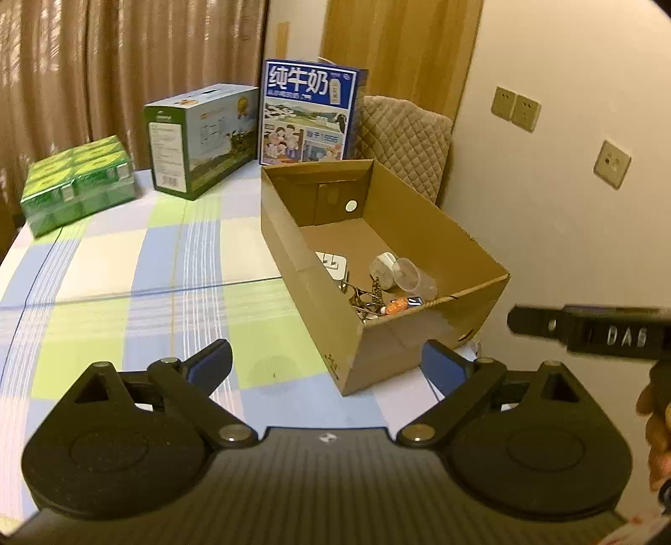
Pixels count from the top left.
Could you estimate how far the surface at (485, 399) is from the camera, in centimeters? Roughly 7.3cm.
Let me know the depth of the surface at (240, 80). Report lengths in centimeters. It's roughly 133.3cm from the lens.
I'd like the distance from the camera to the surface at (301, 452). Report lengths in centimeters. Estimated at 5.5cm.
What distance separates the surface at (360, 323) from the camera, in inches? Somewhere near 10.0in.
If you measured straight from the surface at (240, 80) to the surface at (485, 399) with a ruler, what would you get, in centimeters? They're about 166.4cm apart.
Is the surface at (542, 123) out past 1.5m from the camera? nope
